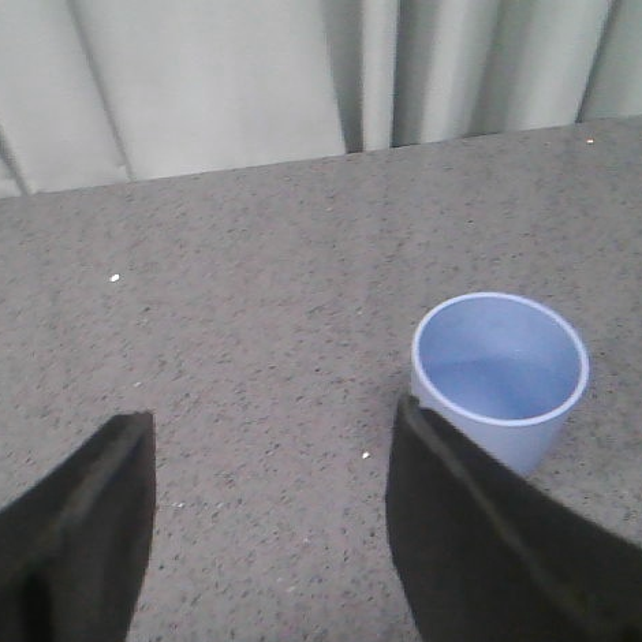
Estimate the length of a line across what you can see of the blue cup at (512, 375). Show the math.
Physical size ≈ 7.9 cm
Opposite edges: (428, 315), (567, 414)
Apparent size = √((567 - 428)² + (414 - 315)²) = 171 px
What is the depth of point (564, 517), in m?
0.08
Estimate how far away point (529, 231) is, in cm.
52.5
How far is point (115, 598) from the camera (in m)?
0.09
